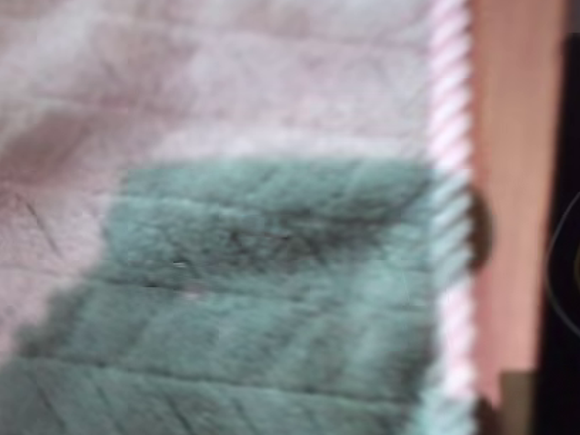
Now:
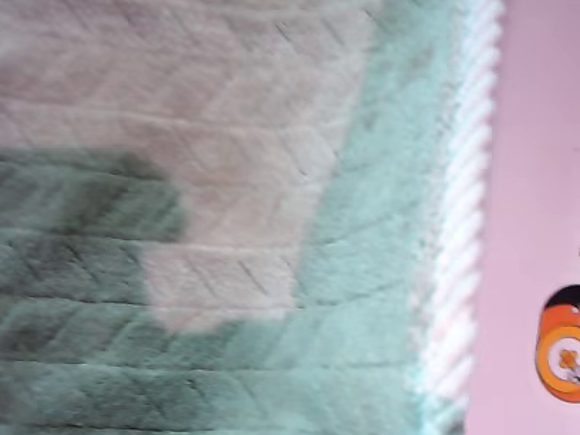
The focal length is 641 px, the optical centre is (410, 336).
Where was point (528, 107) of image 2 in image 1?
out of view
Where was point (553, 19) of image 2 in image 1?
out of view
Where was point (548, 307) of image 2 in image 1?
out of view
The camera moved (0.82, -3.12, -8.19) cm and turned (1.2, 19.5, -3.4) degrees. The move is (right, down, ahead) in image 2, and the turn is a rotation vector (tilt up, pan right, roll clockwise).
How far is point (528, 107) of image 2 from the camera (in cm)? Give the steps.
Match in image 1: out of view, so can't triangulate
Depth by eye ≈ 25.6 cm
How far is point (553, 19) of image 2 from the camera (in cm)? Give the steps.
Match in image 1: out of view, so can't triangulate
Depth by eye ≈ 25.9 cm
